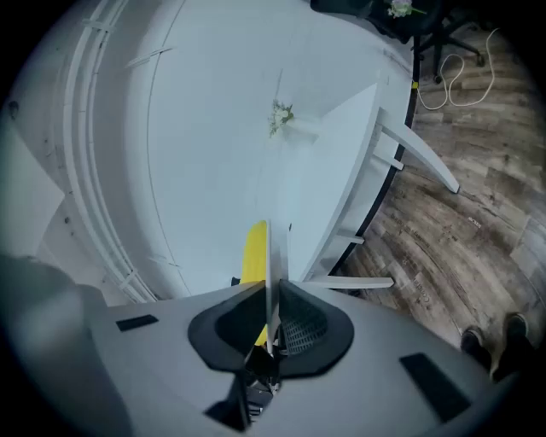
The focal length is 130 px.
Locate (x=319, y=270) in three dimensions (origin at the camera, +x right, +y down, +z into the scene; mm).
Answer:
(587, 668, 1492)

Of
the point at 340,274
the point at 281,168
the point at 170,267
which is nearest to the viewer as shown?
the point at 281,168

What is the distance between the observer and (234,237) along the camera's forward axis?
125.3 cm

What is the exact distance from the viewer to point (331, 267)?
1452 mm

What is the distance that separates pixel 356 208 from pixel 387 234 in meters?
0.354

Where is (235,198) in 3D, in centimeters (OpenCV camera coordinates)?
(-30.4, -15.9, 104.8)

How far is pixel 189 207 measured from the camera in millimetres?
1112

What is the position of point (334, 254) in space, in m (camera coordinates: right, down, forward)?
(0.703, 0.420, 1.342)

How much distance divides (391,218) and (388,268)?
1.360 ft

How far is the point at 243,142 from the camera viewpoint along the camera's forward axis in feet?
2.721

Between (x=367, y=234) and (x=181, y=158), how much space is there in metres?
1.832

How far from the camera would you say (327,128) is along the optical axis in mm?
558

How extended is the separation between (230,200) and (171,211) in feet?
2.330

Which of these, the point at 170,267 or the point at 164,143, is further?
the point at 170,267

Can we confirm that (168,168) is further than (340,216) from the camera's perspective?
Yes

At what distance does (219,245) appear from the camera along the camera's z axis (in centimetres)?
132.0

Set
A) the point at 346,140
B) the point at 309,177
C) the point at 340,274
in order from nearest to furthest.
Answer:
the point at 346,140 < the point at 309,177 < the point at 340,274

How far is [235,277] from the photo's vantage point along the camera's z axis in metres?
1.579

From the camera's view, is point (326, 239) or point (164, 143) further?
point (164, 143)

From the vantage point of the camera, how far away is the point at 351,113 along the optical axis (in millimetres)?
330

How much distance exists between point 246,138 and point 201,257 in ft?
4.599

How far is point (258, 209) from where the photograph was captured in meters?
1.089

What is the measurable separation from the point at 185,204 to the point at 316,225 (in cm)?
117.6
